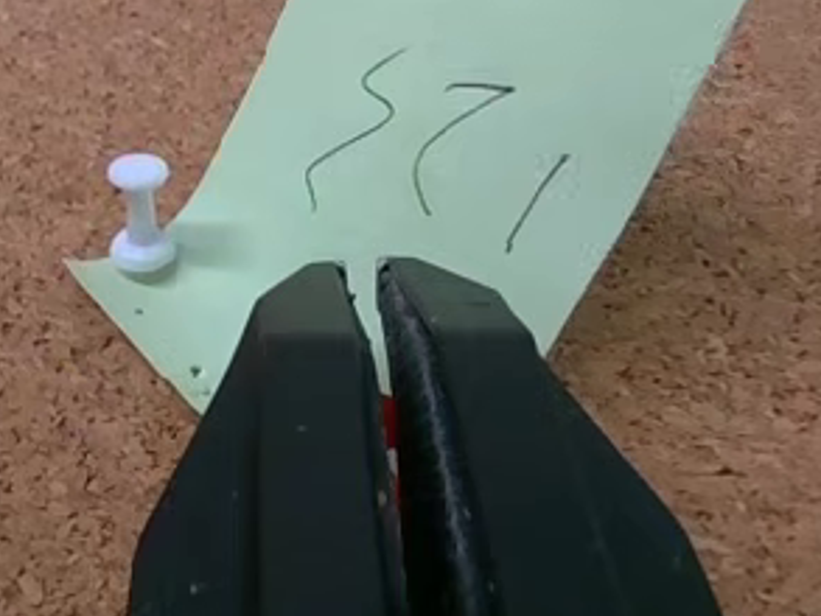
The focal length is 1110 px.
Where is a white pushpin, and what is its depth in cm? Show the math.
Location: (138, 214)
Edge pixels: (139, 154), (143, 272)
Size in pixels = √((143 - 139)² + (272 - 154)²) = 118 px
Real size ≈ 1.4 cm
Distance = focal length · real size / size in pixels = 1110 · 1.4 / 118 = 13.2 cm
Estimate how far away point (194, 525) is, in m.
0.069
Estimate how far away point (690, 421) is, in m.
0.109
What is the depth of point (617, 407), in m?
0.111
